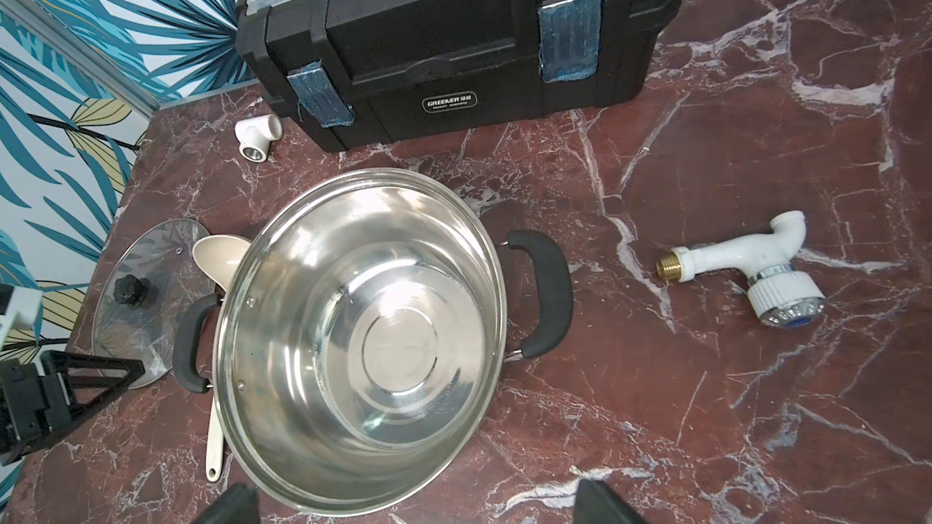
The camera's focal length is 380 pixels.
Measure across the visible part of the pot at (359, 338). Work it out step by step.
Real span ≈ 25.3 cm
Opposite edges: (243, 468), (475, 217)
Span in pixels = √((475 − 243)² + (468 − 217)²) = 342 px
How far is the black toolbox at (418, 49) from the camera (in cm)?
36.5
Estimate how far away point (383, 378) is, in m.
0.404
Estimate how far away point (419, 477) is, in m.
0.253
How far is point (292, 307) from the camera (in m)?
0.410
